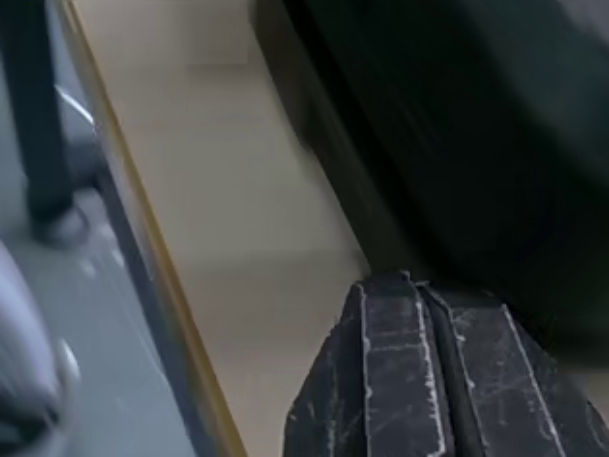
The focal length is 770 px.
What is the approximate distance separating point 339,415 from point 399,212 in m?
0.062

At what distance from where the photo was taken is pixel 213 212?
5.79 inches

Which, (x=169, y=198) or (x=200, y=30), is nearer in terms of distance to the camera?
(x=169, y=198)

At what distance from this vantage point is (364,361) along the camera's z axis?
76 millimetres

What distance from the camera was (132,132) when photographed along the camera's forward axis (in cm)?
15.6

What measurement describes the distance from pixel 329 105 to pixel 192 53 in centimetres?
4.8

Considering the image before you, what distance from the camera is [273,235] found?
14.6 cm

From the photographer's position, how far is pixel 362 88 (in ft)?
0.437

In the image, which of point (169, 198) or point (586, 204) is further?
point (169, 198)

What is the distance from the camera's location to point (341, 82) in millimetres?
137

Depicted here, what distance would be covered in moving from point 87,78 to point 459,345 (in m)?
0.115

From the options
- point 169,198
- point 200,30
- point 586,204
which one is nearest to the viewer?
point 586,204

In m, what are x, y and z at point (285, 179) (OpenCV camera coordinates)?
(-0.003, -0.010, 0.154)

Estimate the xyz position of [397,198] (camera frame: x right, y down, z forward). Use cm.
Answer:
(1.6, -0.5, 12.8)

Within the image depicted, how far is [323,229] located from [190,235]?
0.99 inches

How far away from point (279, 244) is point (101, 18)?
0.069 m

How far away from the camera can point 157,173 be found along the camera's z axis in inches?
5.94

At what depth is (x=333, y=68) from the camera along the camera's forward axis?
5.49 inches

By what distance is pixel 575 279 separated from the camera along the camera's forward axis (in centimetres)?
10.4

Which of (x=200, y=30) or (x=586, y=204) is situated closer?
(x=586, y=204)

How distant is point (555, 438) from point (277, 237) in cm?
8.7

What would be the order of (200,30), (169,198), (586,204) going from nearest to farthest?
1. (586,204)
2. (169,198)
3. (200,30)

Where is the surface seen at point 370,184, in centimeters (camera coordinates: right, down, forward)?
(1.2, -0.7, 13.0)
